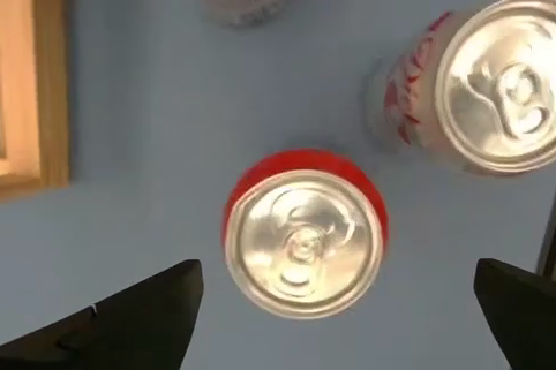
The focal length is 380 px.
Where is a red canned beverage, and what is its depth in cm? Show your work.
Location: (305, 228)
Endpoints: (223, 234), (387, 234)
Apparent size = 387 − 223 = 164 px
Actual size ≈ 6.1 cm
Depth = focal length × actual size / apparent size = 380 × 6.1 / 164 = 14.1 cm
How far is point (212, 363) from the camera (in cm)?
27.5
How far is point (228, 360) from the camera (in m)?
0.276
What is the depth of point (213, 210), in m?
0.256
